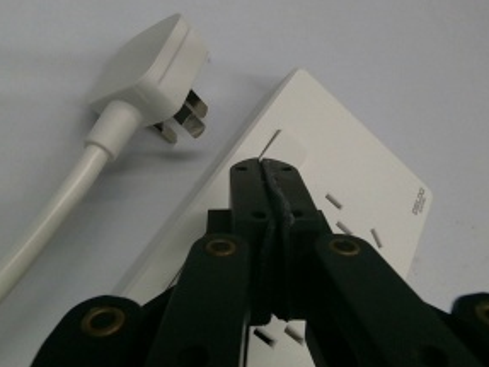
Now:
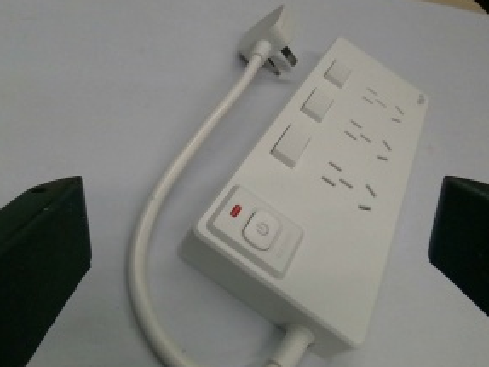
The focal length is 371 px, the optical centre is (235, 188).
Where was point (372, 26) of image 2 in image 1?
[373, 11]
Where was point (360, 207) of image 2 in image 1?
out of view
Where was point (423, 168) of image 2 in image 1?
hidden
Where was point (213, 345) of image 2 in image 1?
out of view
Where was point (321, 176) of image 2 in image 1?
out of view
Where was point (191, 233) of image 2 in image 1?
out of view
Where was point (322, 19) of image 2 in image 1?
[290, 1]
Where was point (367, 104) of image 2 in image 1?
hidden
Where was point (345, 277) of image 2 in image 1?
out of view
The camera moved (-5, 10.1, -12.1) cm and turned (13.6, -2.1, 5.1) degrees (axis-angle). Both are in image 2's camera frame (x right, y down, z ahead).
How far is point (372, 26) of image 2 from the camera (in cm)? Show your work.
In image 1: (373, 11)
Lens distortion: small
Corrected for the turn = (373, 11) rotated by (-13.6, 2.1, -5.1) degrees = (365, 97)
Disparity in y = 97 − 26 = 71 px
Pixels from centre = 97 − 188 = -91 px
Depth = (focal length × move down − pixels from centre × move ahead) ÷ disparity = (371 × 10.1 − (-91) × (-12.1)) ÷ 71 = (3747.1 − 1101.1) ÷ 71 = 2646 ÷ 71 = 37.3 cm
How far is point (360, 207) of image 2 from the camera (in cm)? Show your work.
In image 1: out of view, so can't triangulate
Depth ≈ 19.3 cm
